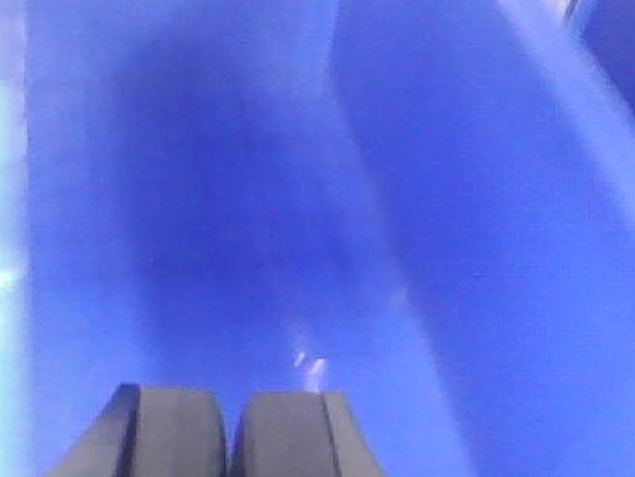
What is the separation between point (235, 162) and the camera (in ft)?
1.700

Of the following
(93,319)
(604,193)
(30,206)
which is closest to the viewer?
(604,193)

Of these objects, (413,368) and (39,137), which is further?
(39,137)

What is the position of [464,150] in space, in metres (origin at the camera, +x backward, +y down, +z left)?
(-0.389, -0.037, -0.061)

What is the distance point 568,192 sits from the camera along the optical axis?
12.57 inches

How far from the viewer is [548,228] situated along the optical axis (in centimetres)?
33.1

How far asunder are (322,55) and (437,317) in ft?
0.671

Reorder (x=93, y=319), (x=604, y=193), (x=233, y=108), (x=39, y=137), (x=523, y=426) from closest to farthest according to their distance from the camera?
(x=604, y=193) < (x=523, y=426) < (x=93, y=319) < (x=39, y=137) < (x=233, y=108)

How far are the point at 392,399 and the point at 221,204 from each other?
5.76 inches

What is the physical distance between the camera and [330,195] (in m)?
0.512

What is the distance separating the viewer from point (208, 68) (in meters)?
0.548

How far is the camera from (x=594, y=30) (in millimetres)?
531

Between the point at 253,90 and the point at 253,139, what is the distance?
0.043 metres

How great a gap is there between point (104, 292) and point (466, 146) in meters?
0.191

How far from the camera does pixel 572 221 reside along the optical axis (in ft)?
1.041

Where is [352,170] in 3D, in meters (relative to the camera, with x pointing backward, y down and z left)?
(-0.518, -0.039, -0.019)

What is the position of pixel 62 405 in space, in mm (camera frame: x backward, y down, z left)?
(-398, 76, 116)

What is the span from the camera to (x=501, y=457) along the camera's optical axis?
375 millimetres

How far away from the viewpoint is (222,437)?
11.4cm

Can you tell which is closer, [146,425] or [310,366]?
[146,425]

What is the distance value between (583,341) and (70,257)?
0.260m

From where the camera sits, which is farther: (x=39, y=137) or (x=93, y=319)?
(x=39, y=137)

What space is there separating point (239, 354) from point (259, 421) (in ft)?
1.057
